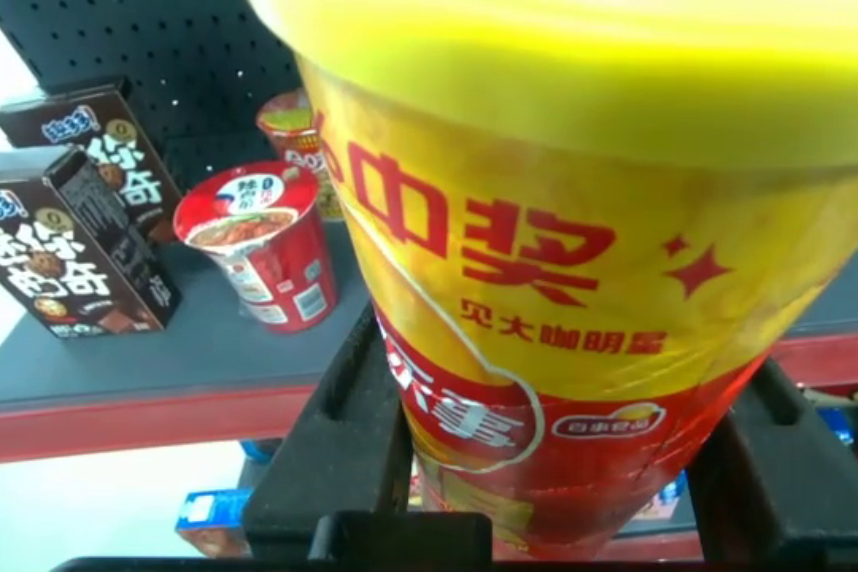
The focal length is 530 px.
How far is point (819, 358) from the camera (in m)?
0.388
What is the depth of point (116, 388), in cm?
38.5
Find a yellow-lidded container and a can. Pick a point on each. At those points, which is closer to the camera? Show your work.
Yellow-lidded container: at (622, 166), depth ≈ 4.0 cm
Can: at (245, 220), depth ≈ 34.6 cm
Depths: 4.0 < 34.6
Closer to the camera: yellow-lidded container
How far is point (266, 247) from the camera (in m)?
0.337
